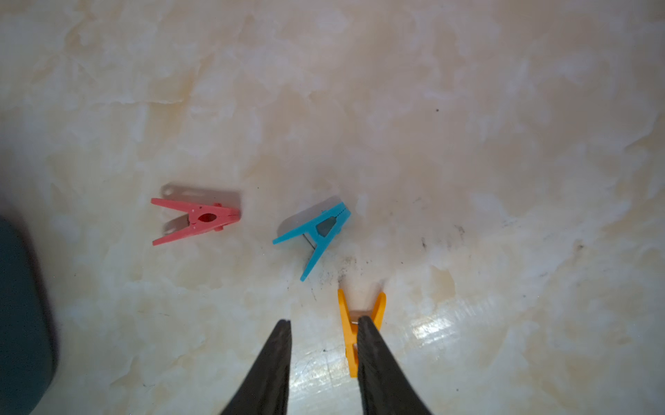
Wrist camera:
The sideways and vertical offset from the gripper's axis to the blue peg located at (x=337, y=215) is 0.3 inches to the right and 0.6 inches up.
The sideways and vertical offset from the gripper's axis to the red peg located at (x=223, y=217) is 2.6 inches to the left and 0.6 inches up.
Relative to my fingers, the orange peg located at (x=346, y=323) is on my right.
Looking down the gripper's axis, the fingertips are behind the red peg located at (x=223, y=217) by 2.5 inches.
Along the gripper's pointing direction, the orange peg located at (x=346, y=323) lies ahead of the fingertips by 1.4 inches.
